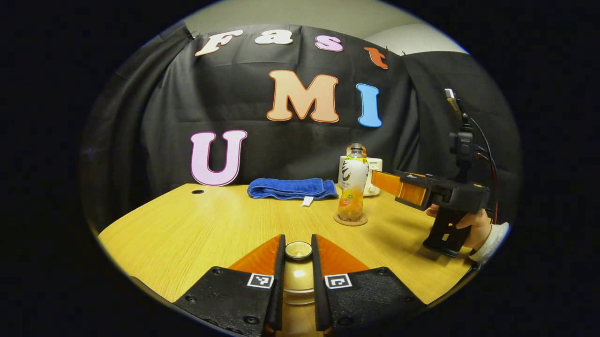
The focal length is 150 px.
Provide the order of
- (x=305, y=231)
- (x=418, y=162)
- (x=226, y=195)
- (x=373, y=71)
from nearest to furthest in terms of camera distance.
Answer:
(x=305, y=231) < (x=226, y=195) < (x=373, y=71) < (x=418, y=162)

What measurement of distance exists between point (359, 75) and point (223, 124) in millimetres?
966

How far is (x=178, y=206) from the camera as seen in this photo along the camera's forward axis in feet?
1.220

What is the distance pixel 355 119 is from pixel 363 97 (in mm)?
198

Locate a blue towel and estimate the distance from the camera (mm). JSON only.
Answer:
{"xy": [292, 187], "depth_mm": 616}

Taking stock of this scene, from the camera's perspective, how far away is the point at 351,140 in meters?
0.872

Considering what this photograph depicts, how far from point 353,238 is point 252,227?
0.232m

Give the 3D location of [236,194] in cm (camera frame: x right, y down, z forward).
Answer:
(-26.5, 11.4, 58.4)

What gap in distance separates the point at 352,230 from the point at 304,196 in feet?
0.892

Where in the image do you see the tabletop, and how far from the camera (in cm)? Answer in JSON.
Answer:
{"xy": [188, 229], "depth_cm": 25.4}

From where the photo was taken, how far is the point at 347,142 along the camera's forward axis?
0.870m

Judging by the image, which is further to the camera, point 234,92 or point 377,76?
point 377,76

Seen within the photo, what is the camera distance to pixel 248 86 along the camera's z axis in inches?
26.78

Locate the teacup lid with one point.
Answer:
(298, 250)

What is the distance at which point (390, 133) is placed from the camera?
2.943 ft

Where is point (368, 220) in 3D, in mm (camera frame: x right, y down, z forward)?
(194, 157, 369)

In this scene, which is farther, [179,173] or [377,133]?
[377,133]

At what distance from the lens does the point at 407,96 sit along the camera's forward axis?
878 mm

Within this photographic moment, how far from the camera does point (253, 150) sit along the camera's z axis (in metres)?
0.774

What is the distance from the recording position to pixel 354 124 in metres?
0.849
